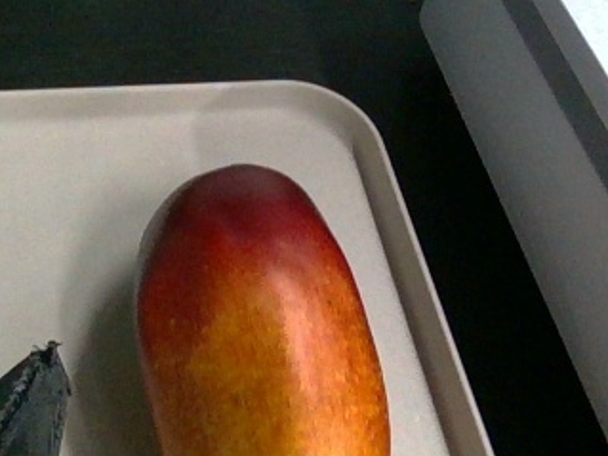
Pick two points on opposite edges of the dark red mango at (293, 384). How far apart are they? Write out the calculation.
Actual span ≈ 5.6 cm
Endpoints: (153, 415), (380, 366)
Span in pixels = √((380 - 153)² + (415 - 366)²) = 232 px
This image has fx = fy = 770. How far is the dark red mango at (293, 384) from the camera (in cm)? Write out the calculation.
Depth = focal length × actual span / span in pixels = 770 × 5.6 / 232 = 18.6 cm
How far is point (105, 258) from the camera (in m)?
0.247
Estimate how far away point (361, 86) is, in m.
0.318
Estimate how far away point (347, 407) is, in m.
0.173
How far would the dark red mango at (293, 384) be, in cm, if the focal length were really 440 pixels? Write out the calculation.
Depth = focal length × actual span / span in pixels = 440 × 5.6 / 232 = 10.6 cm
